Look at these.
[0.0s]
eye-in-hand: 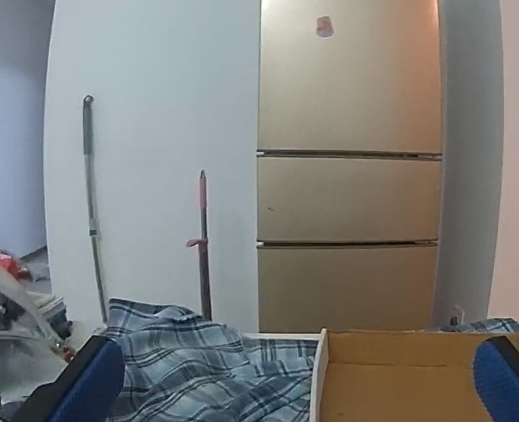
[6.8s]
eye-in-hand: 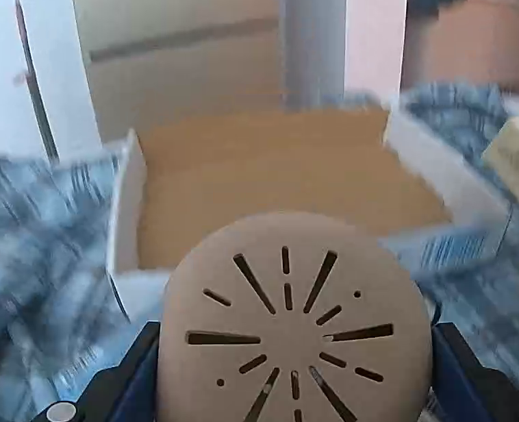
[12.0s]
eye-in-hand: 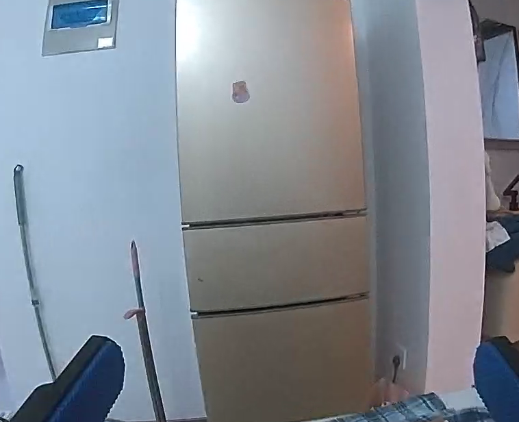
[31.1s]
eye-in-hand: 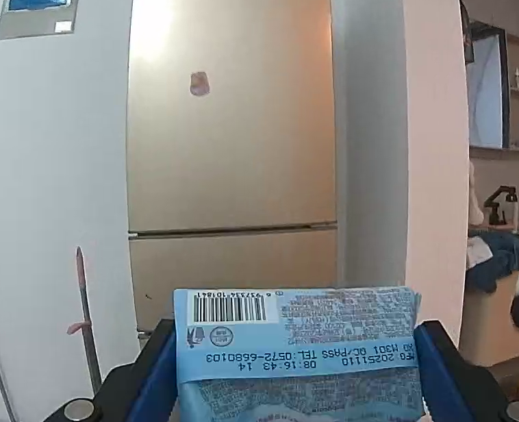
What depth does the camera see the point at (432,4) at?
116.8 cm
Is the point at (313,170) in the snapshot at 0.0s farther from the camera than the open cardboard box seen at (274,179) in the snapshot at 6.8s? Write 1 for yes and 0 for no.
1
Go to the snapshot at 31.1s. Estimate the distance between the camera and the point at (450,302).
125.6 cm
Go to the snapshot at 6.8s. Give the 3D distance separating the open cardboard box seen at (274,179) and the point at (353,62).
108.8 cm
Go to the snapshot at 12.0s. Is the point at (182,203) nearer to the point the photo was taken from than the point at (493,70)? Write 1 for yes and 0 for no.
1
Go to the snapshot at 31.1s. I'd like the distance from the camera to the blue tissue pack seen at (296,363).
10.0 cm
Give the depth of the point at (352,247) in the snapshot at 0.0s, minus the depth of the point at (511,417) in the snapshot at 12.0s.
107.4 cm
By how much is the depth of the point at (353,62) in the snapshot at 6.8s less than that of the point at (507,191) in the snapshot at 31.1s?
26.8 cm
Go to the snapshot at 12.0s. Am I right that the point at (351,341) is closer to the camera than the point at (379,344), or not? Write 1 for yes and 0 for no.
1
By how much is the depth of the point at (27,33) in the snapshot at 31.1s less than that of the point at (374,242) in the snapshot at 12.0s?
44.4 cm
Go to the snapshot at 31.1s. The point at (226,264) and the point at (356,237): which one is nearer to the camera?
The point at (226,264)
